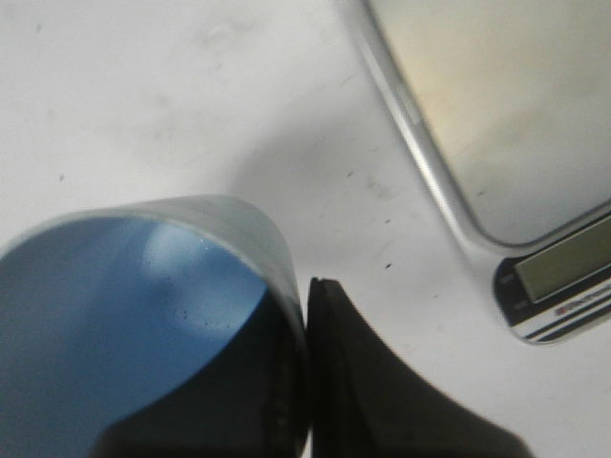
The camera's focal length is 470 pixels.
The photo places the surface at column 52, row 97 at a depth of 232 mm.
Relative to the camera, the surface at column 403, row 28 sits at a depth of 184 mm.
The photo places the surface at column 573, row 156 at a depth of 189 mm.
Between the surface at column 573, row 33 and the surface at column 281, row 411, the distance is 180 mm.
The distance between the lens and the surface at column 148, row 78 is 228 mm.
Of the surface at column 573, row 33 and the surface at column 163, row 118, the lower depth value goes to the surface at column 573, row 33.
Relative to the camera, the surface at column 281, row 411 sits at a depth of 68 mm.
The distance of the surface at column 52, row 97 from the surface at column 403, row 28 is about 170 mm.
